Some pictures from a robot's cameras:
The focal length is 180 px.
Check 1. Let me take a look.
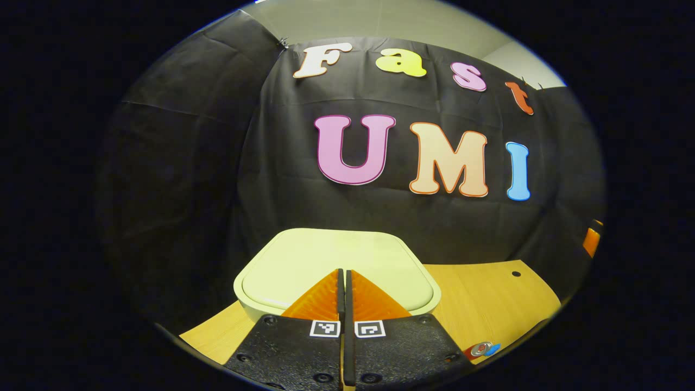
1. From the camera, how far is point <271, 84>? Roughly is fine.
approx. 0.64 metres
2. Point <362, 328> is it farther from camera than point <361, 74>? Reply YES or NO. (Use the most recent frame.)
NO
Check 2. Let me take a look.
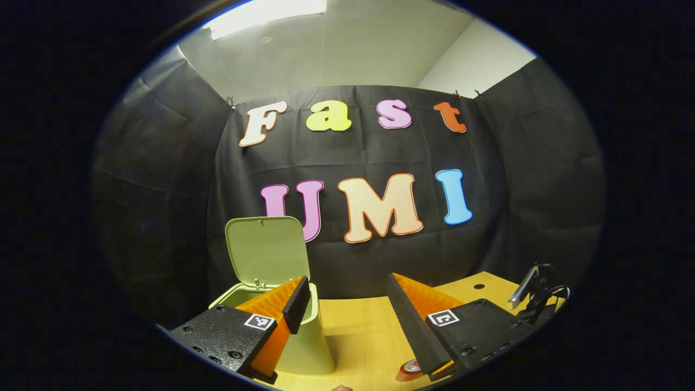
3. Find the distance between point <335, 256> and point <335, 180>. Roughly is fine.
approx. 0.38 metres
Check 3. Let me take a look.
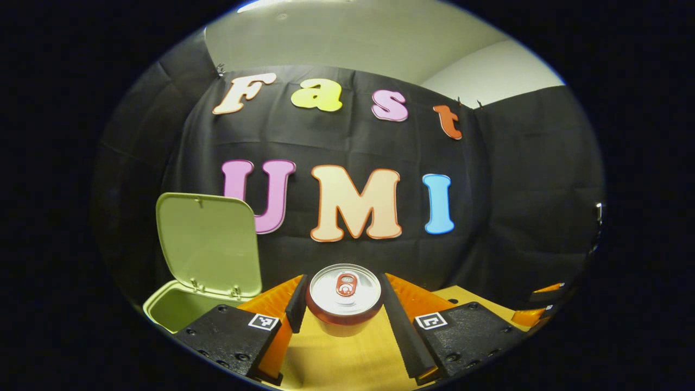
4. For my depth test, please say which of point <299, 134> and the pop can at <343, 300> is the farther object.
point <299, 134>
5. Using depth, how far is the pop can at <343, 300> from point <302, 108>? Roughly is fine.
approx. 0.75 metres
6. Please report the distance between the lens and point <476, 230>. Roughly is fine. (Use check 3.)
approx. 0.69 metres
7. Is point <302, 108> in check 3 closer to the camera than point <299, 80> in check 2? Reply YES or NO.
YES
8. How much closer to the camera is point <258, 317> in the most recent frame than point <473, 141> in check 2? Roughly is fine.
0.67 metres
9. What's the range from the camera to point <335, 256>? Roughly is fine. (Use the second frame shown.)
approx. 0.71 metres
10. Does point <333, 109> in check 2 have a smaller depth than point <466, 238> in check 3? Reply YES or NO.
NO
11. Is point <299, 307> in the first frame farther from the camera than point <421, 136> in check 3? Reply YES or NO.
NO
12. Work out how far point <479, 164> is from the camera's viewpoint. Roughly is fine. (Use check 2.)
approx. 0.71 metres
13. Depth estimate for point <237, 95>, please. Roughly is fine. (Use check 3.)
approx. 0.56 metres
